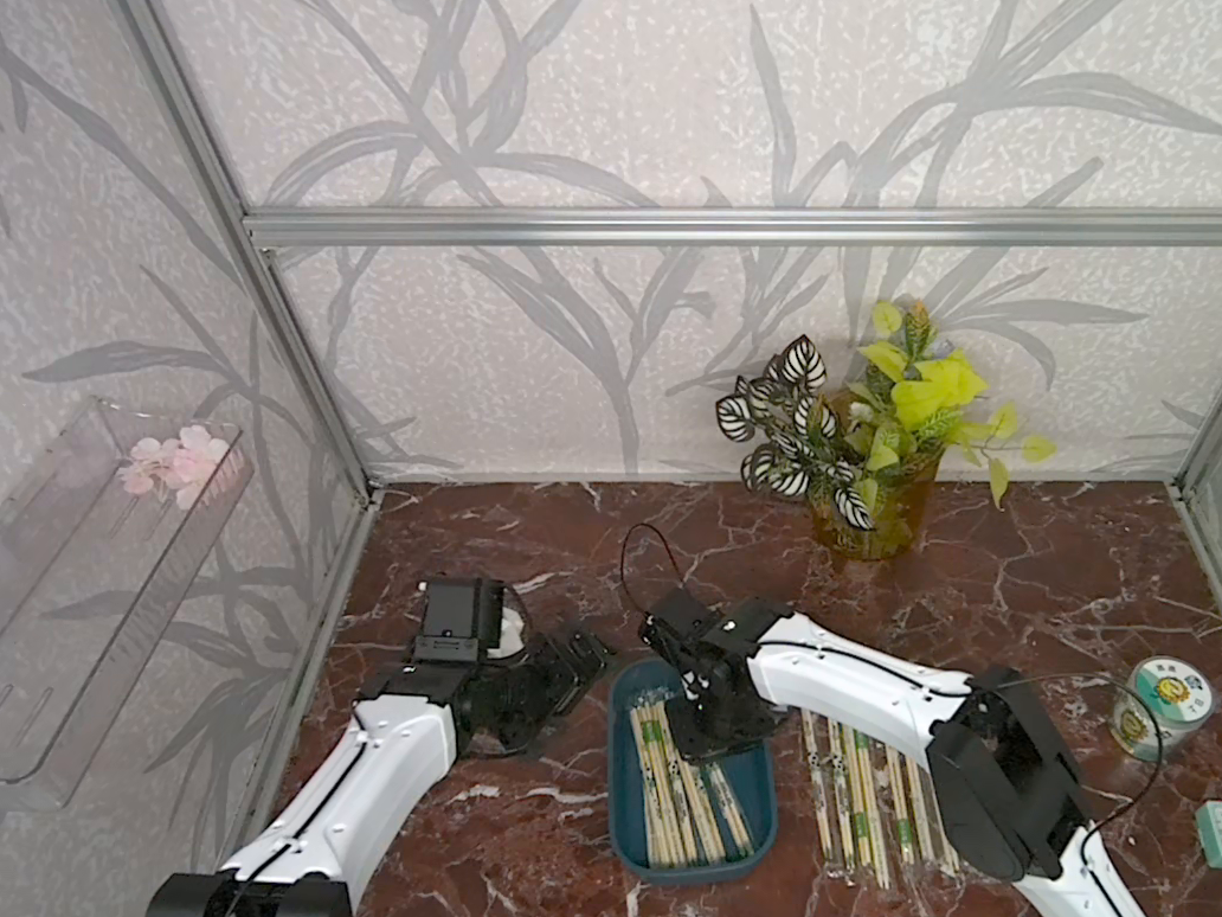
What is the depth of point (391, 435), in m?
1.21
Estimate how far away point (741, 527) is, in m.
1.18
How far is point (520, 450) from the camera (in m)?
1.23
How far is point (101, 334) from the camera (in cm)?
78.1
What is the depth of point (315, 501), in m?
1.18
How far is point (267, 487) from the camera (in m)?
1.05
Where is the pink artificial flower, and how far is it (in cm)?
(179, 469), 77.7 cm
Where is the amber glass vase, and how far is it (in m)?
(894, 502), 1.184 m
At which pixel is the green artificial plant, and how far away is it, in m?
(906, 402), 0.979 m
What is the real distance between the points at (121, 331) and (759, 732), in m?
0.71
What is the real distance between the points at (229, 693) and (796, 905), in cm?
66.3
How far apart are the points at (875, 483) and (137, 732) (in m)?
0.78
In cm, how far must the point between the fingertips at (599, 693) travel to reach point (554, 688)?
10.1
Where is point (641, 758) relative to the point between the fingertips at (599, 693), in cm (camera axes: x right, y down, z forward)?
3.4, 8.1, 6.8
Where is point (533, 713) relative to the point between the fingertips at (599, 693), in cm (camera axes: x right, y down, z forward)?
-4.1, 0.0, -11.1
